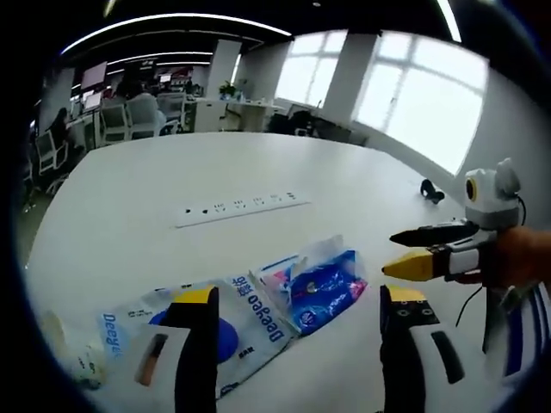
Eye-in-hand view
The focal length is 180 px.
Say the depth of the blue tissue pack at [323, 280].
23.0 centimetres

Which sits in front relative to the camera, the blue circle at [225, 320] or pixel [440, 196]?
The blue circle at [225, 320]

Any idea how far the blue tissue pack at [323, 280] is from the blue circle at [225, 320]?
13.4 centimetres

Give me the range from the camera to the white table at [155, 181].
33.5 centimetres

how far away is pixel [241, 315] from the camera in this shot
17.1 centimetres

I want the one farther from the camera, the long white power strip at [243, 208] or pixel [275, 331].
The long white power strip at [243, 208]

